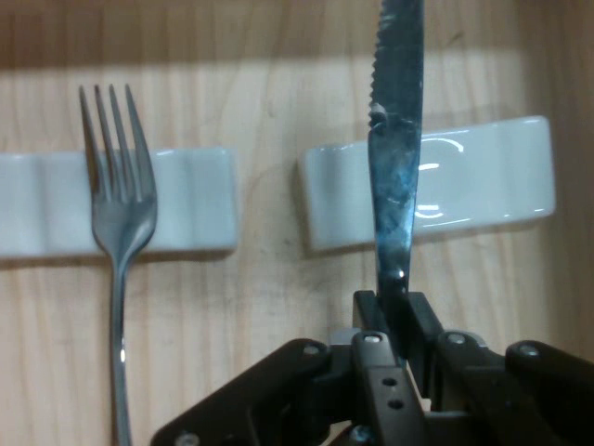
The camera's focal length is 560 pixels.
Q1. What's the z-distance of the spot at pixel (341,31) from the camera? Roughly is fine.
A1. Depth: 0.27 metres.

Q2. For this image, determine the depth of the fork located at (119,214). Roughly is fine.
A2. Approximately 0.24 metres.

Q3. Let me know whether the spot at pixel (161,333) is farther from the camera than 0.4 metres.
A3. Nope

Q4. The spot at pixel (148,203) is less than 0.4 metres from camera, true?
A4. Yep

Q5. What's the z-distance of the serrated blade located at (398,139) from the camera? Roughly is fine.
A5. Roughly 0.17 metres.

